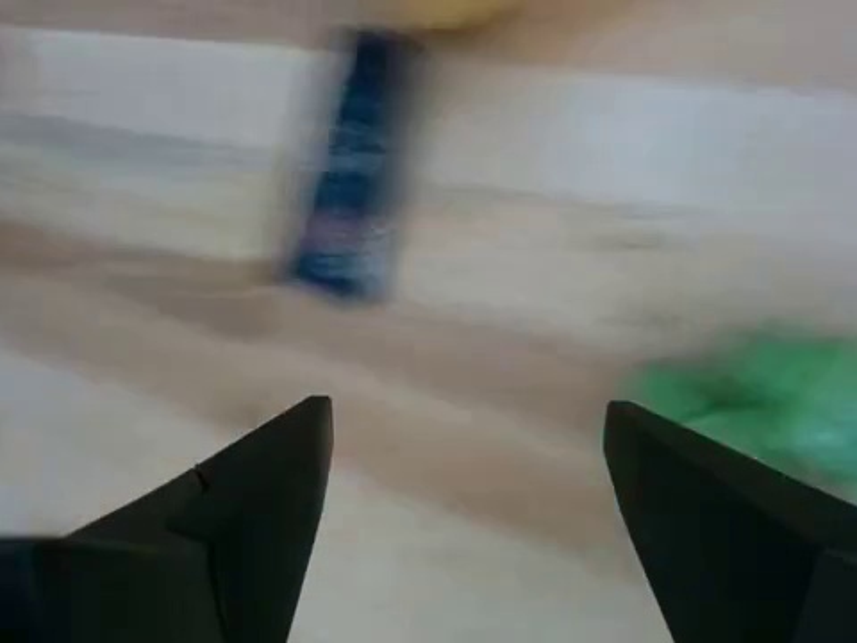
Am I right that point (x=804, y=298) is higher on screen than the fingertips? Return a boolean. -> True.
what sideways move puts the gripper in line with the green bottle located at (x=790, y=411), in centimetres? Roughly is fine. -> 10 cm right, approximately.
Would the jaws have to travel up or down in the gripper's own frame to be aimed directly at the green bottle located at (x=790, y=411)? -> Go down.
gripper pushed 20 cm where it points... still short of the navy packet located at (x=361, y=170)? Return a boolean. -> False
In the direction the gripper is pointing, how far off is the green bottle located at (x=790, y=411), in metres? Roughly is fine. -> About 0.05 m along the axis.
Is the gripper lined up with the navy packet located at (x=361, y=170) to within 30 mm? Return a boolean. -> False
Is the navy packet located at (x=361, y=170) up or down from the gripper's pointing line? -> Shift up.
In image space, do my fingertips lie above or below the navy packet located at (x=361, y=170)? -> The fingertips appear below the navy packet located at (x=361, y=170) in the picture.
